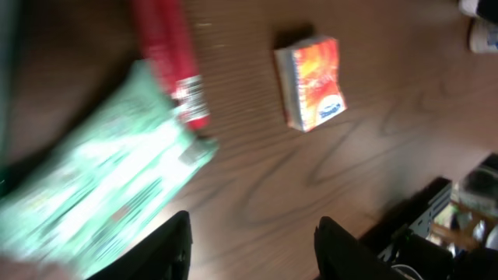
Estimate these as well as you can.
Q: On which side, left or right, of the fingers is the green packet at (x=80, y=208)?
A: left
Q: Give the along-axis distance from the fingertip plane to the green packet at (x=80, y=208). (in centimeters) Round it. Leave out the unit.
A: 4
